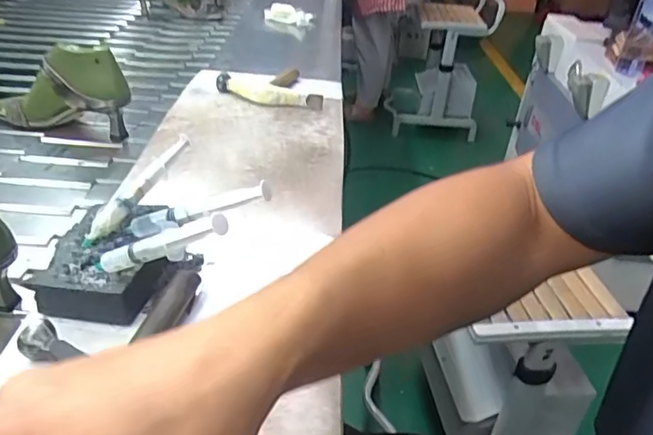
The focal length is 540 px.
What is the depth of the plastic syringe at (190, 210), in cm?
43.8
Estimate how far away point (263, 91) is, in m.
0.849
